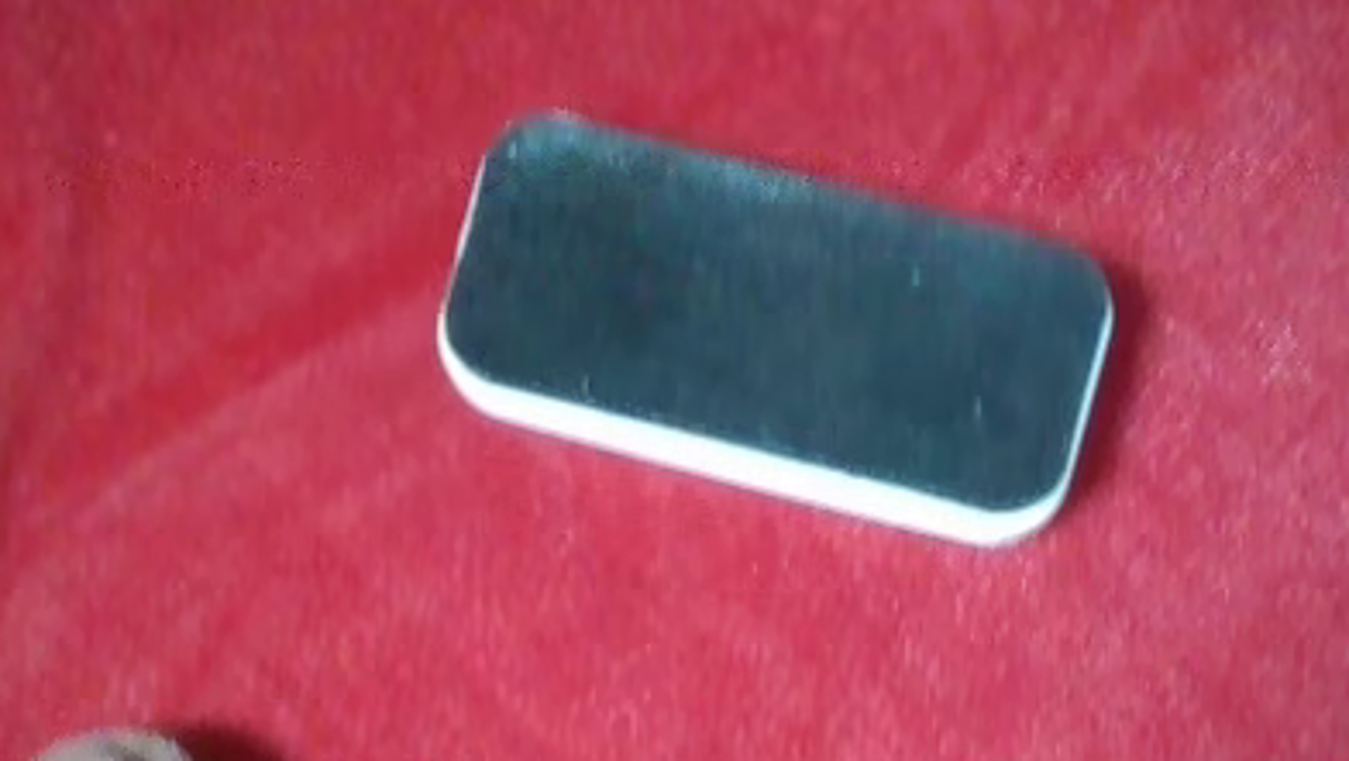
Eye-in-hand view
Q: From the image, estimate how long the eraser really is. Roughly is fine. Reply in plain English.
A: Approximately 13 cm.
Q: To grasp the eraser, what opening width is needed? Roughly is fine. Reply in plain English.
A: Close to 6 cm.
